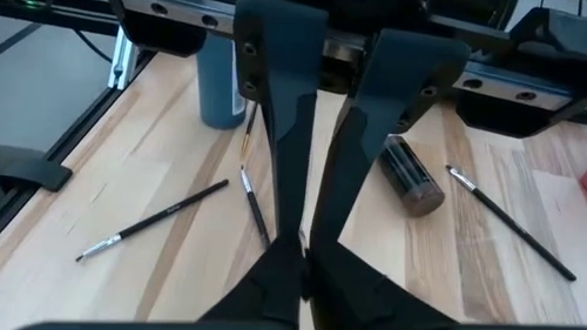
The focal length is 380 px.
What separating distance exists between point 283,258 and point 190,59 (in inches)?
17.93

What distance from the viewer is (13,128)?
1515mm

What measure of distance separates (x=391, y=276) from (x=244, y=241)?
119mm

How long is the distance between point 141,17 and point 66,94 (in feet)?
6.118

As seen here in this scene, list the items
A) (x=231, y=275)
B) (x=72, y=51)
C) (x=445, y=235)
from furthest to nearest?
(x=72, y=51) > (x=445, y=235) > (x=231, y=275)

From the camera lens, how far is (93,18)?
0.509m

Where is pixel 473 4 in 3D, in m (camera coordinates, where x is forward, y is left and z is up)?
(0.402, -0.180, 0.161)

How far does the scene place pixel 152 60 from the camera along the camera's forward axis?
1.576 feet

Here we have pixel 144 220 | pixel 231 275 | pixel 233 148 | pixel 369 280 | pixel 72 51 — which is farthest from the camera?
pixel 72 51

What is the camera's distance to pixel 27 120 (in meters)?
1.564

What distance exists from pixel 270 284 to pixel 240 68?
0.319 ft

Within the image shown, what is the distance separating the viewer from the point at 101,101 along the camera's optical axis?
41.1 centimetres

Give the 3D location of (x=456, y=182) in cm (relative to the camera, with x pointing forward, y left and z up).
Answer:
(38.4, -15.9, -1.8)

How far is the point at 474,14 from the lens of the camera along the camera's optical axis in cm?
41.0

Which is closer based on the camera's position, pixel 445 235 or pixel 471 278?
pixel 471 278

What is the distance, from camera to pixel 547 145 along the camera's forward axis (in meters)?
0.444

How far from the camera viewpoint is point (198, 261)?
29.0cm

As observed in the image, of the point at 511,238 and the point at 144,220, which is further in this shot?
the point at 511,238

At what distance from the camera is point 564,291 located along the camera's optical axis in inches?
12.24

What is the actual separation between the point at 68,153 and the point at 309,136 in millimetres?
319

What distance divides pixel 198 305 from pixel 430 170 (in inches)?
10.17

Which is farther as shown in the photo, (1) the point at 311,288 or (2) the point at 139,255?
(2) the point at 139,255

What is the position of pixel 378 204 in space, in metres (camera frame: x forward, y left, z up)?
(0.353, -0.077, -0.037)
